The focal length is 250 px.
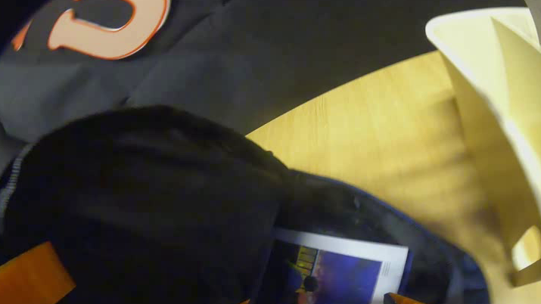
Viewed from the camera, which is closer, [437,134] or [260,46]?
[437,134]

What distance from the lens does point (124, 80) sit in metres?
0.461

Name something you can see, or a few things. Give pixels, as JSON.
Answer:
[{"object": "open bag", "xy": [465, 277]}, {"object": "blue-covered book", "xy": [327, 296]}]

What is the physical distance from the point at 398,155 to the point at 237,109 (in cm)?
38.3

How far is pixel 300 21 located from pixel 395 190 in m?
0.356

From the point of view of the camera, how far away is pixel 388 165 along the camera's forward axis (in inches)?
12.94

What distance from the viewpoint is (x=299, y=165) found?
465 mm

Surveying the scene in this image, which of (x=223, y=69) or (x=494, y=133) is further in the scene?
(x=223, y=69)

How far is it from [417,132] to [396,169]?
8.0 cm

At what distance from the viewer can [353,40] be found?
0.401 m

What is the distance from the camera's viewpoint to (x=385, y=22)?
0.347 m

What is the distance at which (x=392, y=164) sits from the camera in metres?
0.326

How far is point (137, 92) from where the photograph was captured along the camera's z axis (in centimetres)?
49.8

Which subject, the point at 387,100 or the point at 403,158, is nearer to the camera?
the point at 403,158

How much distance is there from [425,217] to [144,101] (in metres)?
0.618

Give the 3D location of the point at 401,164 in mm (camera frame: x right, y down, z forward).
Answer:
(186, 14, 315)

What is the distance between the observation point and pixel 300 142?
0.502 m

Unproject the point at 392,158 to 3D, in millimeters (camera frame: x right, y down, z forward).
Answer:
(180, 5, 332)
